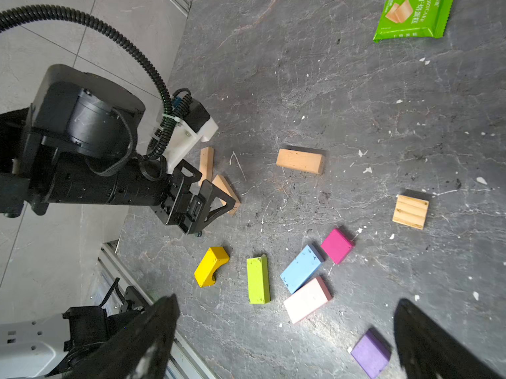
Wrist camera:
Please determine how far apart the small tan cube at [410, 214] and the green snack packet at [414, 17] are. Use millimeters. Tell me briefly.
Approximately 229 mm.

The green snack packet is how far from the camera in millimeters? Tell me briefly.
Estimated at 275 mm.

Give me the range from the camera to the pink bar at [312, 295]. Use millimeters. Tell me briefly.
Approximately 279 mm.

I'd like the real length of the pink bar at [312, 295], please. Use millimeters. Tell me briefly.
Looks like 63 mm.

